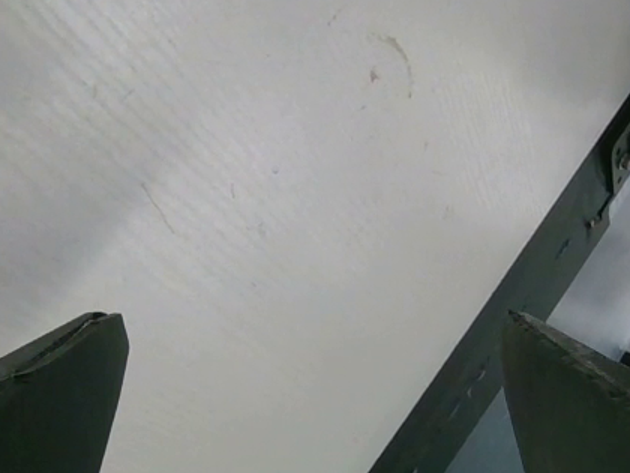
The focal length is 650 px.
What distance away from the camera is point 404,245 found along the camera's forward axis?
1.115ft

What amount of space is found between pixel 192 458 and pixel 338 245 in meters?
0.12

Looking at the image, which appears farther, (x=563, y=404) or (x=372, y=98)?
(x=372, y=98)

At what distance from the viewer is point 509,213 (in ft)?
1.37

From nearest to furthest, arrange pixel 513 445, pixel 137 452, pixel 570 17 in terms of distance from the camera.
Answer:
pixel 137 452 → pixel 570 17 → pixel 513 445

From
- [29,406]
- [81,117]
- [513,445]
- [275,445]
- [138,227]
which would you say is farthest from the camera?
[513,445]

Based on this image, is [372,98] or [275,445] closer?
[372,98]

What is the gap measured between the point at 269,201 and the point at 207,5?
81 mm

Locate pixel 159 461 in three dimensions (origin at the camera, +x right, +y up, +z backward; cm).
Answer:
(-6.6, -9.5, -26.9)

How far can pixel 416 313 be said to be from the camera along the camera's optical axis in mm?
380

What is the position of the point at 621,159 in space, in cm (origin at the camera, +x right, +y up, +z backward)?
(24.8, 6.2, -51.6)

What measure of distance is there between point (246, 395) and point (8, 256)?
5.50 inches

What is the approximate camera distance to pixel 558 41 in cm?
37.1

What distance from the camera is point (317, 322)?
0.31 metres

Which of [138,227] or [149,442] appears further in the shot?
[149,442]

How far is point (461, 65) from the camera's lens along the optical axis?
1.018ft

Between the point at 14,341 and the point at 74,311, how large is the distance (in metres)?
0.02

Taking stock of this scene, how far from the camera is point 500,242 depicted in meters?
0.42

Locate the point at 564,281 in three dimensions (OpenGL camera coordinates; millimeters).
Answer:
(218, -39, -557)

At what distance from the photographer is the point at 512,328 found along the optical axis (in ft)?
0.46

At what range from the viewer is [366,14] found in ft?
0.82

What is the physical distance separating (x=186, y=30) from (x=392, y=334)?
0.740 feet

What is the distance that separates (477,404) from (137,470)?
338mm
